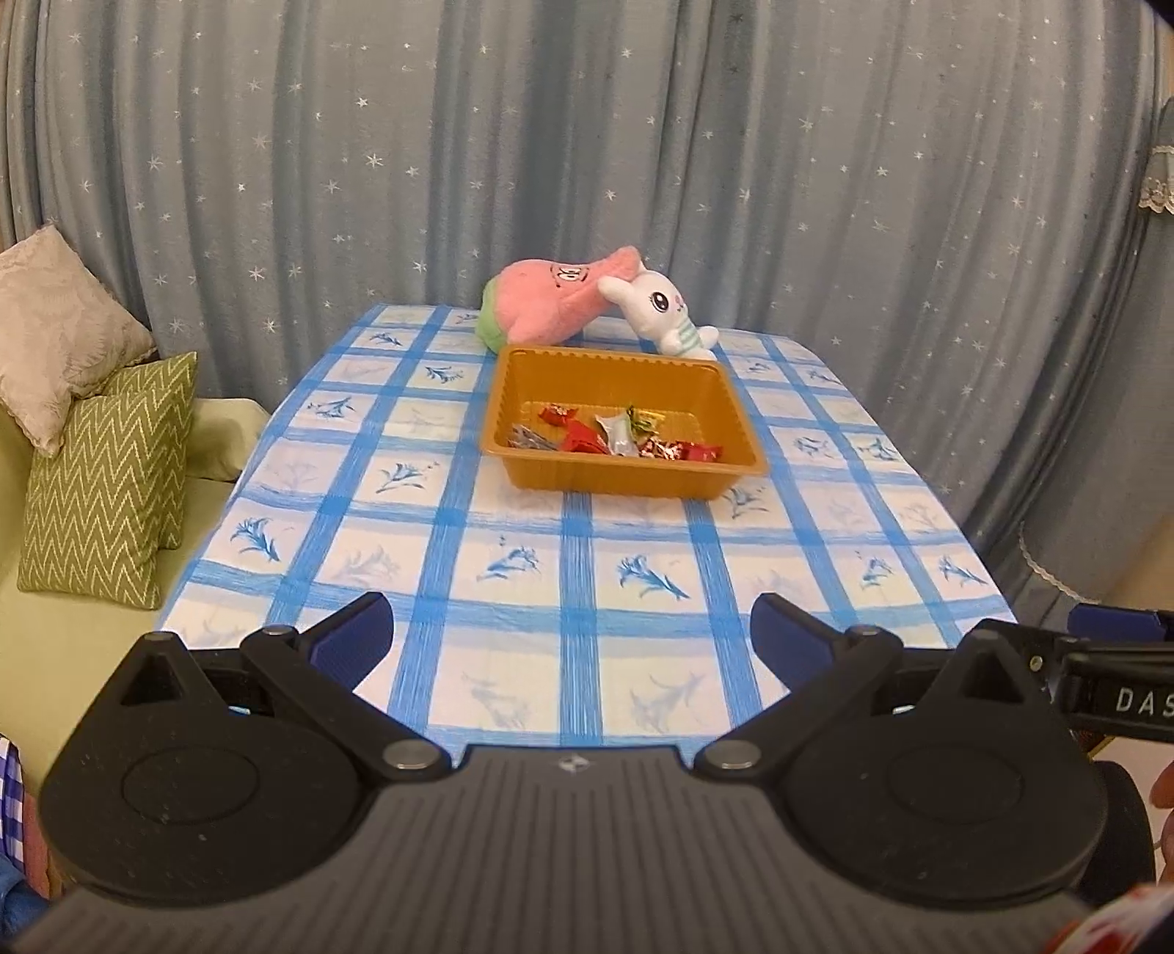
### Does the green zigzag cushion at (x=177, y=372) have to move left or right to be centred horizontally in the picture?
right

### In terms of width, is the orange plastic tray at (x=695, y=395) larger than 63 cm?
no

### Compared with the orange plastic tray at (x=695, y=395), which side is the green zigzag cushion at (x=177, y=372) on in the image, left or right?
left

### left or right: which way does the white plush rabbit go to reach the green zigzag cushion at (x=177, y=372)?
left

